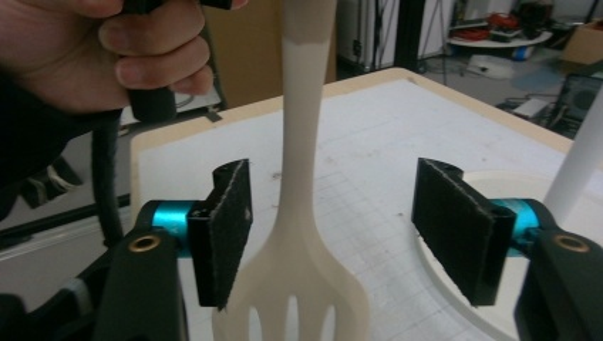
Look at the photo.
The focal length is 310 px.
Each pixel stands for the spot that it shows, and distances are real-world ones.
- Measure how far the point at (427, 326) and the point at (563, 135) are from each other.
- 1.634 m
- Can you estimate how far the point at (474, 196) is from the point at (225, 43)?
- 1.910 m
- Report the depth value at the point at (138, 22).
- 0.144 m
- please estimate depth for the point at (427, 326)
- 0.233 m
- How much distance separates the camera from the point at (494, 165)?
- 0.379 m
- In terms of depth, which comes first from the camera: the point at (236, 20) or the point at (474, 196)?
- the point at (474, 196)
